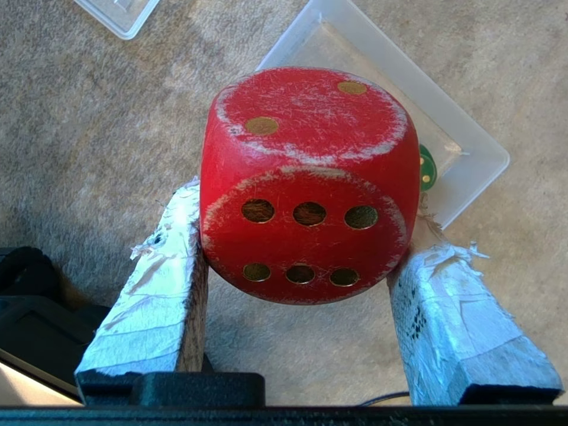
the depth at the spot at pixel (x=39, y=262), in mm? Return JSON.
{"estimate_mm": 472}

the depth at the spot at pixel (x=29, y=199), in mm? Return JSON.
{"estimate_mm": 476}

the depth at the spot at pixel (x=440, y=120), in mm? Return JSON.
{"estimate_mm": 455}

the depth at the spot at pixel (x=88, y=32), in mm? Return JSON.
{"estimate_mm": 428}

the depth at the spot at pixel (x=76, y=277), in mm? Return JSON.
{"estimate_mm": 504}

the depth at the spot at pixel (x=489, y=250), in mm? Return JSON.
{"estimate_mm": 518}

